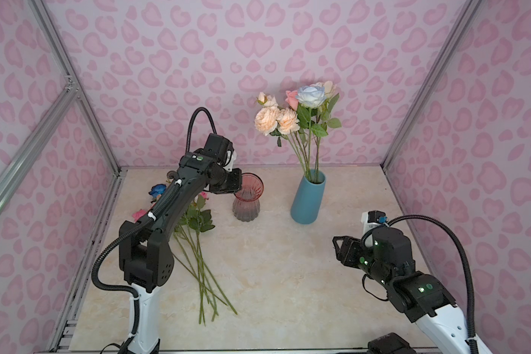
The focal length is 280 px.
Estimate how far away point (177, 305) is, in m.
0.86
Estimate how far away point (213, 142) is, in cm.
72.6
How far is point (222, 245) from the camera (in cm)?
99.4
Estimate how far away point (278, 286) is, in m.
0.90
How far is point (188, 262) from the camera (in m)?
0.94
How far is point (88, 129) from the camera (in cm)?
107.3
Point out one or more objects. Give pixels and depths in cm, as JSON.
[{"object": "pale blue rose stem", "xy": [311, 97], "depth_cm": 73.2}, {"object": "teal ceramic vase", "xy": [305, 209], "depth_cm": 103.4}]
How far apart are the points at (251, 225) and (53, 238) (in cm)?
64.5
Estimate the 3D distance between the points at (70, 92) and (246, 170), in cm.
69.7
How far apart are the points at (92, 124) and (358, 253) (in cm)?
100.2
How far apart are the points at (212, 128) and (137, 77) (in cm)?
35.8
